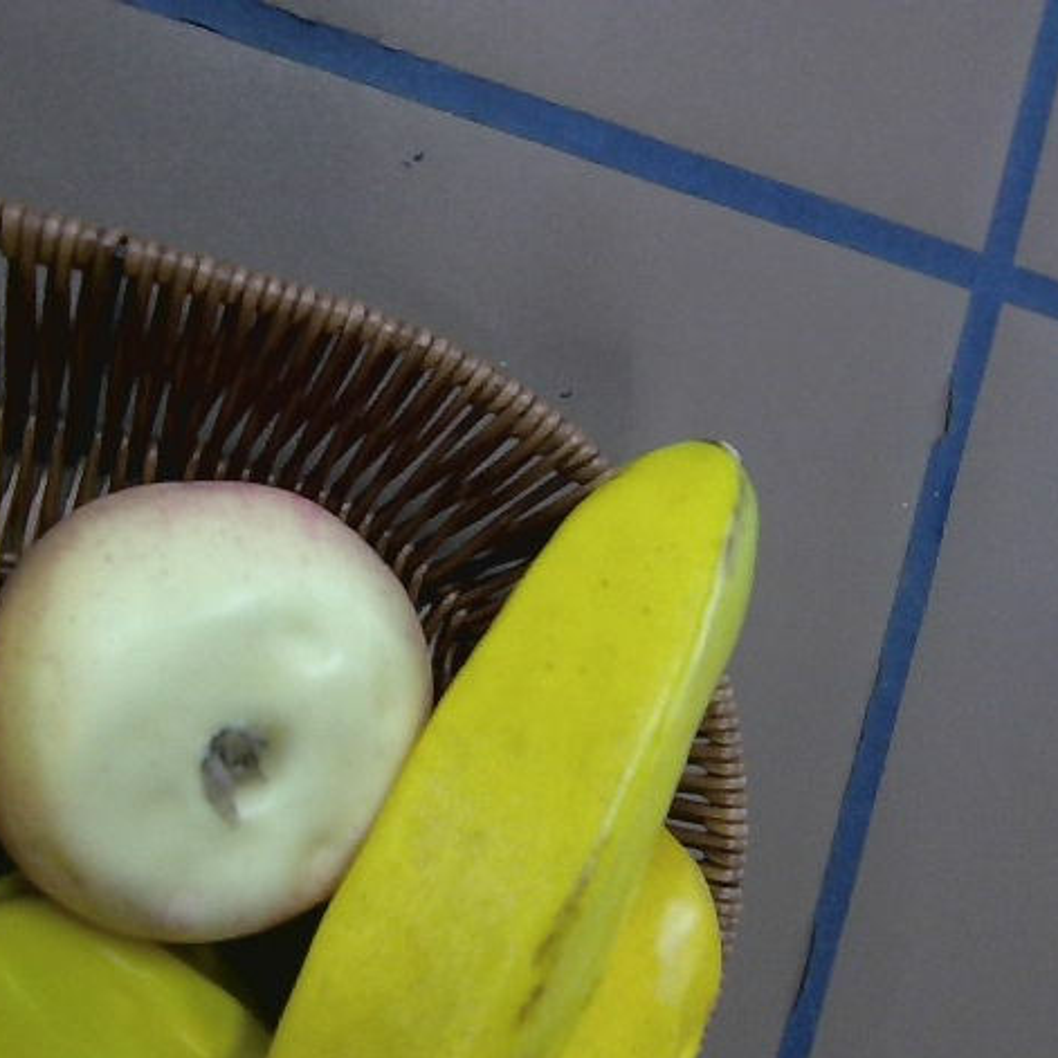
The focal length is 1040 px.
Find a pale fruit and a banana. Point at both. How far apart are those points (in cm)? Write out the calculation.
Pale fruit: at (210, 668), depth ≈ 15.7 cm
Banana: at (470, 926), depth ≈ 14.4 cm
Gap in the image plane ≈ 5.1 cm
Depth gap = 15.7 - 14.4 = 1.3 cm
Total distance = sqrt(gap in the image plane^2 + depth gap^2) = sqrt(5.1^2 + 1.3^2) = 5.3 cm
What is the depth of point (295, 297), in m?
0.186
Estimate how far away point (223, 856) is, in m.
0.159
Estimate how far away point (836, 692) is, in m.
0.276
